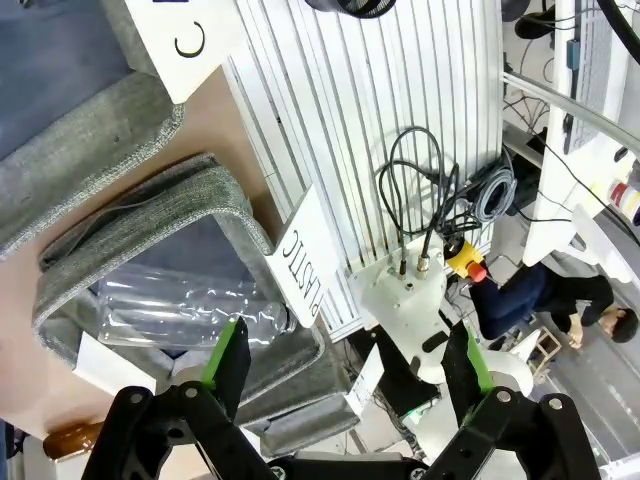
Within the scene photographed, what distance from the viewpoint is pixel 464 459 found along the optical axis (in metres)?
0.074

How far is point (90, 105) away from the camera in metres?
0.239

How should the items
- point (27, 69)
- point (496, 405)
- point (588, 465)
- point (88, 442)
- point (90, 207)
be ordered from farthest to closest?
point (88, 442), point (90, 207), point (27, 69), point (496, 405), point (588, 465)

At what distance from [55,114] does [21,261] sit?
0.145 metres

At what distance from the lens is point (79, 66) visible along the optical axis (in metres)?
0.223

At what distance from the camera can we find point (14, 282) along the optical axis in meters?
0.270

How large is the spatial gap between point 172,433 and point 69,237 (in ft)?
0.817

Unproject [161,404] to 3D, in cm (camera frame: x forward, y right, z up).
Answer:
(9.9, -4.7, -4.9)

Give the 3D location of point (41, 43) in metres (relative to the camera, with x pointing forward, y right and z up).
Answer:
(0.193, -0.213, 0.161)

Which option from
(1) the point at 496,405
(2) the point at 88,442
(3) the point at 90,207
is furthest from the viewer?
(2) the point at 88,442

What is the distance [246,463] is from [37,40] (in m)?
0.314

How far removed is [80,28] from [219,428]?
11.72 inches

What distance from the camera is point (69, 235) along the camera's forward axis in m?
0.271

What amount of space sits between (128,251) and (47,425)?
346 mm

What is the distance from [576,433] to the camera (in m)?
0.075

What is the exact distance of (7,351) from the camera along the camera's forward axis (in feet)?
0.945

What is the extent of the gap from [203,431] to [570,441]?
0.103 metres

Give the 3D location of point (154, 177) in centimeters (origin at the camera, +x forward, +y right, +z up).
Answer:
(31.3, -14.7, 6.6)

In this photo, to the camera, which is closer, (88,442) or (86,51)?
(86,51)

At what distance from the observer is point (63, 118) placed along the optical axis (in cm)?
23.0

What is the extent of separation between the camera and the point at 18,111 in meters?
0.208

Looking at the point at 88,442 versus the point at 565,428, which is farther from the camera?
the point at 88,442

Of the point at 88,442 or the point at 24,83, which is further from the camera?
the point at 88,442
